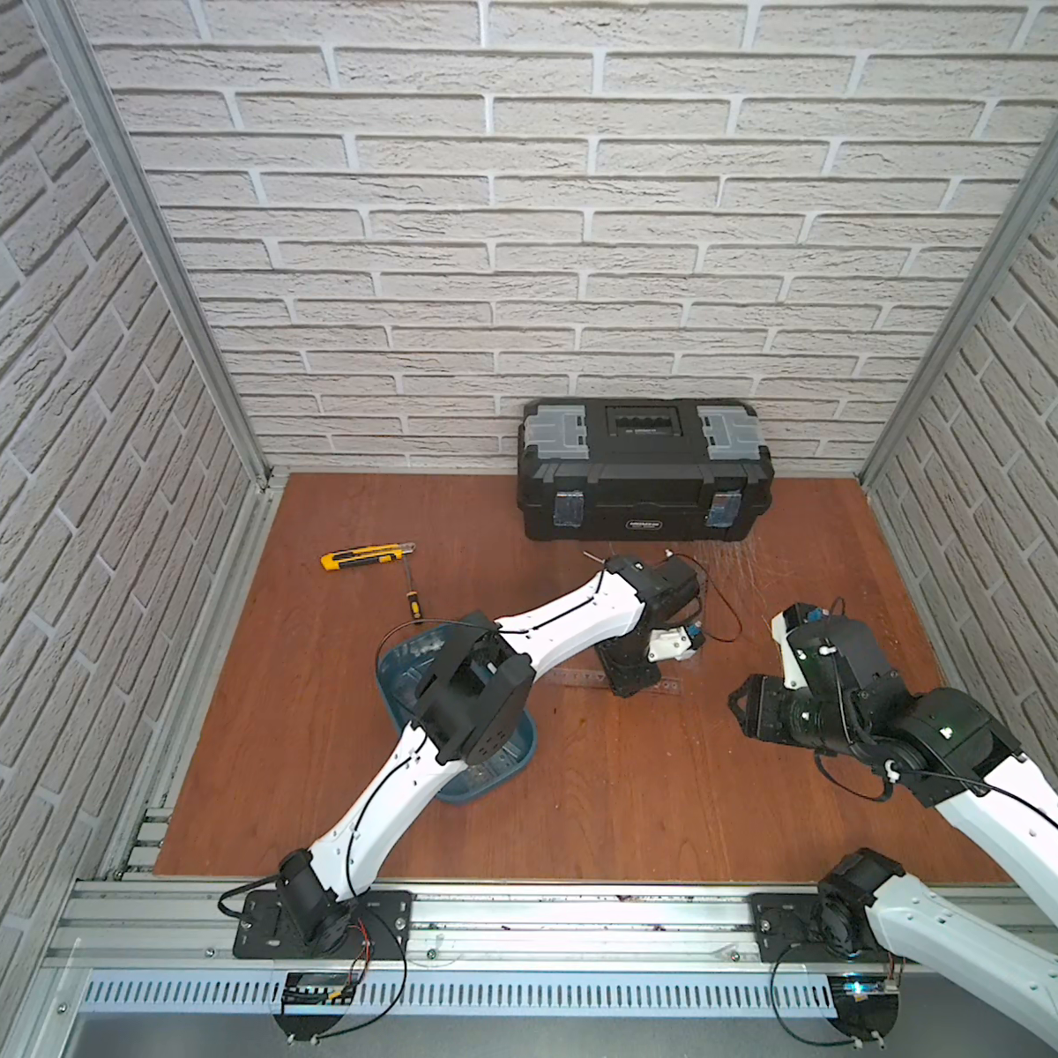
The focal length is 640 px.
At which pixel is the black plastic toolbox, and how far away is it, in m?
(635, 468), 0.995 m
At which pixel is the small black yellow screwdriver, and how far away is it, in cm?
(416, 608), 102.2 cm
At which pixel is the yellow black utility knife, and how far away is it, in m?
(371, 553), 1.107 m
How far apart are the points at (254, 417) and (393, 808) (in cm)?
82.1
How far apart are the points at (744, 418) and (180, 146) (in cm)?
90.2
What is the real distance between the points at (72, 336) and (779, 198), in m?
0.918
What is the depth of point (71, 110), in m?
0.759
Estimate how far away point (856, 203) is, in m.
0.880
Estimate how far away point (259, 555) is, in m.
1.106
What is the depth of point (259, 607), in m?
1.047
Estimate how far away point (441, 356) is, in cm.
107.2
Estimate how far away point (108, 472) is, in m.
0.823
